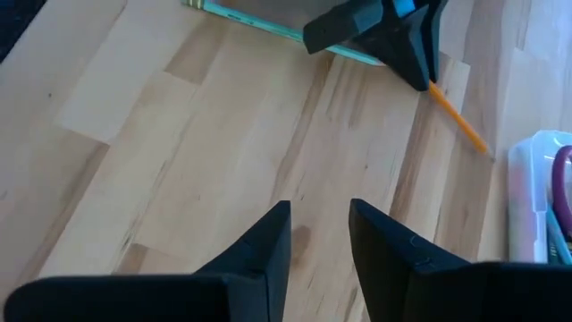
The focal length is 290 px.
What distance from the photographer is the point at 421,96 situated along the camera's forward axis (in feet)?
0.875

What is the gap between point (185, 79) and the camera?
22.8 centimetres

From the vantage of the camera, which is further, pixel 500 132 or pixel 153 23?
pixel 500 132

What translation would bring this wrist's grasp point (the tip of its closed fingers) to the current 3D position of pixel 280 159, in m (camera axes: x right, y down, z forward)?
(-0.019, -0.021, 0.120)

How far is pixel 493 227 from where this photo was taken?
0.253m

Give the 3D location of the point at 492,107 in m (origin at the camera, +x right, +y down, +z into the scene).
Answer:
(0.197, -0.053, 0.280)

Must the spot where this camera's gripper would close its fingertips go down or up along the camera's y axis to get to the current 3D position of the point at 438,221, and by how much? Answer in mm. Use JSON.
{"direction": "down", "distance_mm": 32}

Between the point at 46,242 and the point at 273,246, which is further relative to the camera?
the point at 46,242

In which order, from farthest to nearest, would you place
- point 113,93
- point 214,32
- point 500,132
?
point 500,132, point 214,32, point 113,93

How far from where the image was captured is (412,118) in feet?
0.852

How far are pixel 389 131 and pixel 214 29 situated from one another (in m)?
0.172

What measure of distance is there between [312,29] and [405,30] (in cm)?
7.8

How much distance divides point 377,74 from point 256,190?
15.1cm

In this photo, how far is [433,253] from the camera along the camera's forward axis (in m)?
0.064

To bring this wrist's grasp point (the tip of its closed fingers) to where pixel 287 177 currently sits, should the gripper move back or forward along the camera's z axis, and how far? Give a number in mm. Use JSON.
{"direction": "forward", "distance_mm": 118}

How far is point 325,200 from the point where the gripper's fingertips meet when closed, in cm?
12.2

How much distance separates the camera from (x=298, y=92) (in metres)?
0.244

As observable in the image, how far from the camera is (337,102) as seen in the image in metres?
0.249

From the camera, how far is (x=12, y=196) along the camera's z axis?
0.619 feet

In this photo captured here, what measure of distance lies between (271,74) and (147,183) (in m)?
0.128

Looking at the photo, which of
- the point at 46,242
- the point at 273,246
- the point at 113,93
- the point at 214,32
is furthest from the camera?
the point at 214,32

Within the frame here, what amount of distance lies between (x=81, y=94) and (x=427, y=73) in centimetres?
28.1

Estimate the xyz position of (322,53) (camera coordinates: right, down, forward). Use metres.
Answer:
(0.028, -0.096, 0.256)

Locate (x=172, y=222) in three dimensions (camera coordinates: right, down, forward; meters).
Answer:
(-0.084, 0.042, 0.204)

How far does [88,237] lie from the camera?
0.192 m

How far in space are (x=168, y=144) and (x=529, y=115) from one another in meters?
0.339
